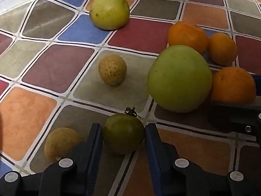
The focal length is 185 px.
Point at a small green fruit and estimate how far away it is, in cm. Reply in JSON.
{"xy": [123, 136], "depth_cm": 11.2}
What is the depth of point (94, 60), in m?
0.194
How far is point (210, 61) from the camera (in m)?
0.176
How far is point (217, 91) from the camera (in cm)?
12.1
